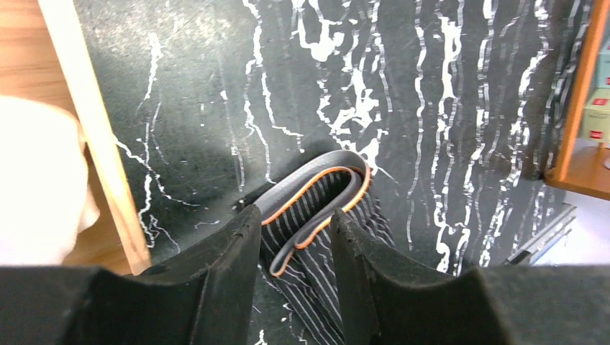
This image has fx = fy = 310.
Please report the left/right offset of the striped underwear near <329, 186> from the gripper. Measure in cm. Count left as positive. -2.1
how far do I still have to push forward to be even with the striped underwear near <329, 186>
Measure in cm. 3.5
